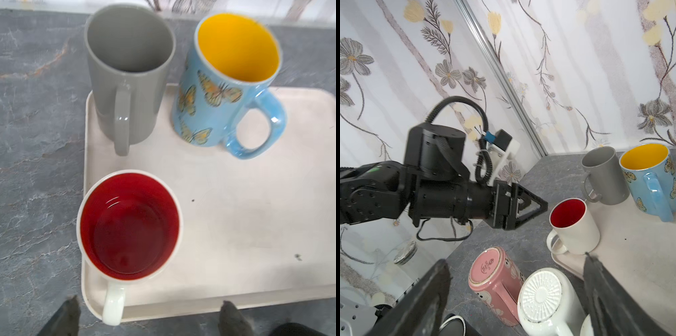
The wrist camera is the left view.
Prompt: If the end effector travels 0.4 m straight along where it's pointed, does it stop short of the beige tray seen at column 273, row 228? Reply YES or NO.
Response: NO

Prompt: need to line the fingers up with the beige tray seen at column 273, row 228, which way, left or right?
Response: right

